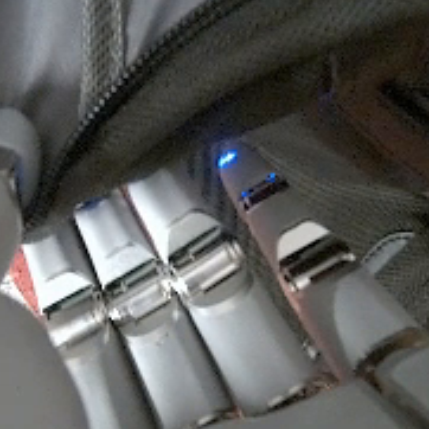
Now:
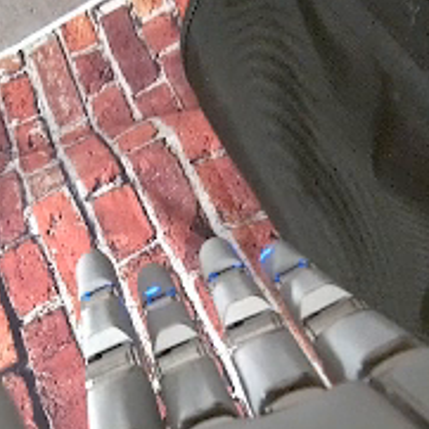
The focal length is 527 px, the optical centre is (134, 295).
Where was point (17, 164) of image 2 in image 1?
out of view
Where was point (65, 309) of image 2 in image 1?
out of view
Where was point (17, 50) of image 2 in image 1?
out of view
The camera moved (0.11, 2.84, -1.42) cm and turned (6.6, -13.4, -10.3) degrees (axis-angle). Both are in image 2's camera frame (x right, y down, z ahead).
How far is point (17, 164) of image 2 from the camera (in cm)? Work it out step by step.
In image 1: out of view, so can't triangulate
Depth by eye ≈ 83.4 cm
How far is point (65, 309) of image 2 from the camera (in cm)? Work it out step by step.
In image 1: out of view, so can't triangulate
Depth by eye ≈ 64.3 cm
